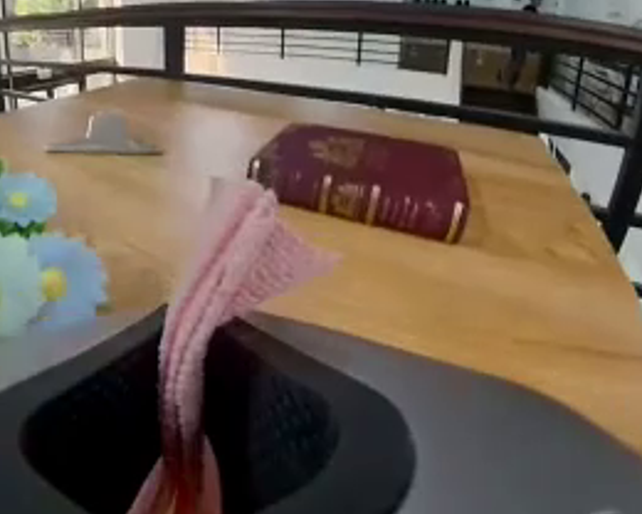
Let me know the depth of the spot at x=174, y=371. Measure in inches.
Maybe 3.7 inches.
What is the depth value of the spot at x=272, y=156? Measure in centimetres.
The camera is 40.3 centimetres from the spot at x=272, y=156.
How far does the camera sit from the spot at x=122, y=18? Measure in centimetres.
Looks like 92.1 centimetres.
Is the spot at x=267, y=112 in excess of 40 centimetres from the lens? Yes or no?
yes
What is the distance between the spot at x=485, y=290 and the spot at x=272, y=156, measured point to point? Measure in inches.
roughly 9.6 inches
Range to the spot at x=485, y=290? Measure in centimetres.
33.2 centimetres from the camera.
